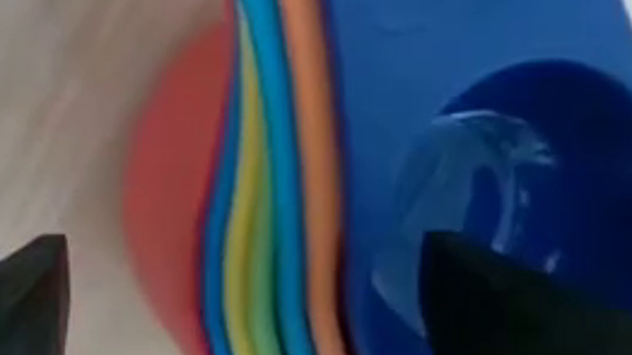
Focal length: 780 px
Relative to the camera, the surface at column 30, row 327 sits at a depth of 8.1cm.
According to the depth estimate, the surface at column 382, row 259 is 10.3cm from the camera.
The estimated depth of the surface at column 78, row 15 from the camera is 14.0cm.
